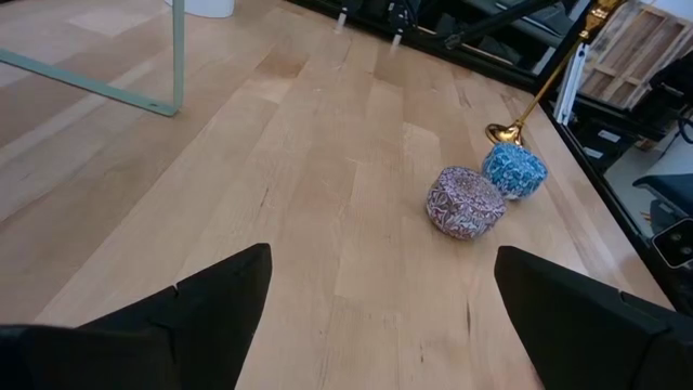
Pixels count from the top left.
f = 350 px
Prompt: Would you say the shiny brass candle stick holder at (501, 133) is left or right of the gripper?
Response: right

